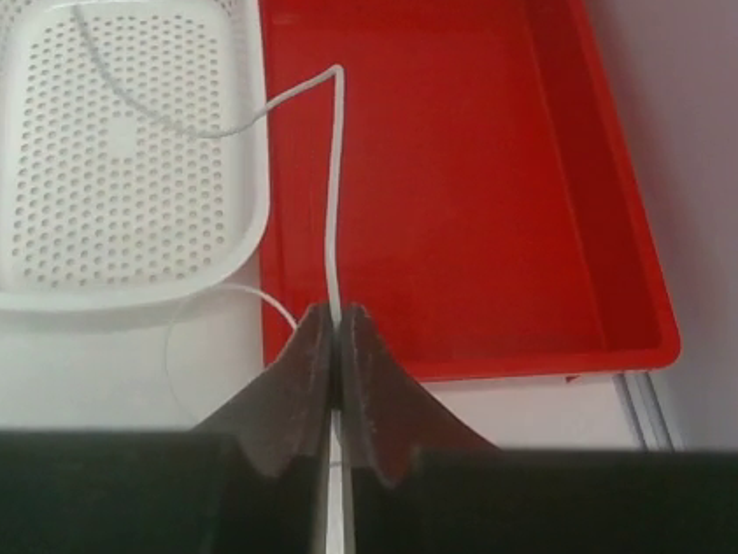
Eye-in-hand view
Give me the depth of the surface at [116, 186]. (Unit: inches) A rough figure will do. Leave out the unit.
22
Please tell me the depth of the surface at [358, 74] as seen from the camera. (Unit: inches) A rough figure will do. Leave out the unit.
25
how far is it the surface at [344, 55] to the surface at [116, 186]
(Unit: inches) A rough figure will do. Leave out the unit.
10
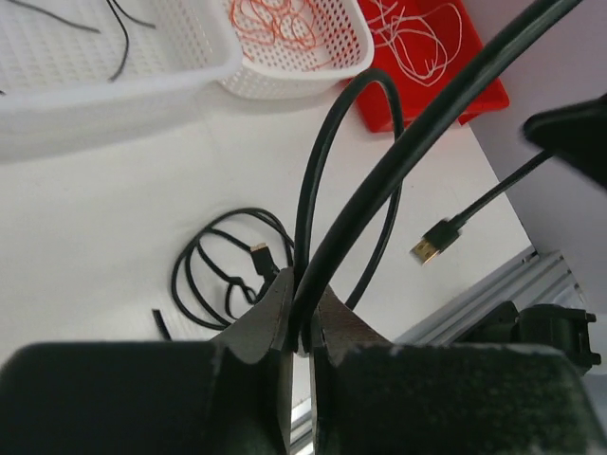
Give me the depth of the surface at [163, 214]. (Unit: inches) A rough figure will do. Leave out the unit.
16
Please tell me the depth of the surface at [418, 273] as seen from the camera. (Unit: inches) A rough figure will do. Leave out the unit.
21
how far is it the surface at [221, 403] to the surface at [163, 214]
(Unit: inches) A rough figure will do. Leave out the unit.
16
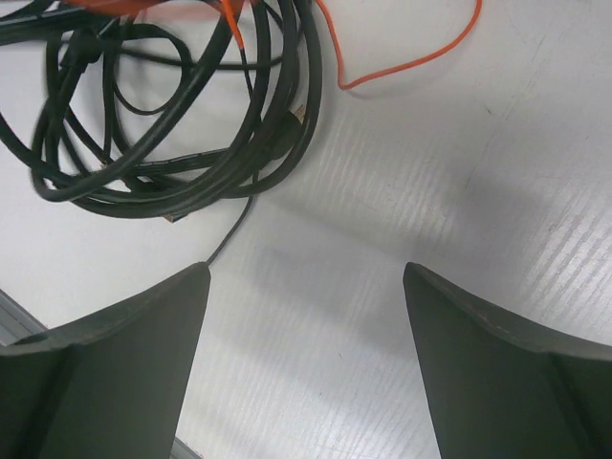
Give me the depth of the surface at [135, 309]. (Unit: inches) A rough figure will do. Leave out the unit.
4
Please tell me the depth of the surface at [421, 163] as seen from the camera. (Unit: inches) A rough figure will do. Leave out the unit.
6
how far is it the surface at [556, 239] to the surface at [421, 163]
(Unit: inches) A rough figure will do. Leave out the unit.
2
